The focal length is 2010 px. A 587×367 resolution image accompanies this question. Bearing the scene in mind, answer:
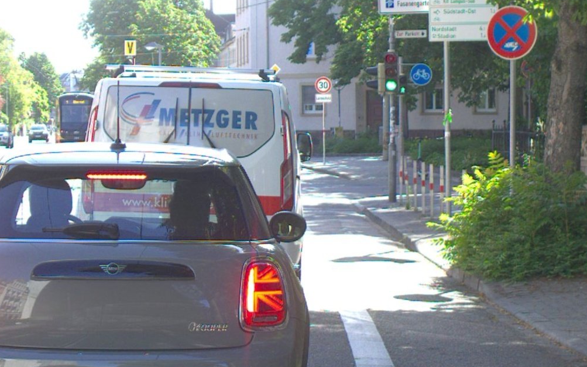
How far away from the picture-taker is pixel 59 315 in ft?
26.2

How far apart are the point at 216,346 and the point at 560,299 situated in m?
11.0

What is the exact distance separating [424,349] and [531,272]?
5.75 meters

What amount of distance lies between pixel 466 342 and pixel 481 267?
20.5 ft

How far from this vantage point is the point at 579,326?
54.0ft

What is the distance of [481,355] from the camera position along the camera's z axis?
14244 millimetres

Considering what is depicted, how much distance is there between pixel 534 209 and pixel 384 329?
609 cm

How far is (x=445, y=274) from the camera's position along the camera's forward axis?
23079 mm

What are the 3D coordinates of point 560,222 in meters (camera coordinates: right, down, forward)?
(2.68, 0.38, 20.34)

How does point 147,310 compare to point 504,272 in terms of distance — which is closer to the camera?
point 147,310

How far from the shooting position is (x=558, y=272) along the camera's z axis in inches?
787

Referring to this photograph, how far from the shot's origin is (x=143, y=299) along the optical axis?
27.3 ft

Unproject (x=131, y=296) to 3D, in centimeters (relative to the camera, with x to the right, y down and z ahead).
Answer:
(-68, 47, 836)

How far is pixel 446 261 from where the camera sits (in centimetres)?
2514

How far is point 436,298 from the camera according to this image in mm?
19008

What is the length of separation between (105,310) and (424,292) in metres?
11.6

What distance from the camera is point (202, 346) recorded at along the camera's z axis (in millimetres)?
8293

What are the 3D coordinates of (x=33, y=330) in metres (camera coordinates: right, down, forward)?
(-1.08, 0.61, 8.30)

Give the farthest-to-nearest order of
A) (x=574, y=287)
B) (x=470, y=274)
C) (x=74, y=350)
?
(x=470, y=274), (x=574, y=287), (x=74, y=350)

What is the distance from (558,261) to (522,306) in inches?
61.1

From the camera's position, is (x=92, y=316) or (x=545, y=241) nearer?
(x=92, y=316)

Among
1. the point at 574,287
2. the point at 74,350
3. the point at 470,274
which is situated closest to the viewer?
the point at 74,350
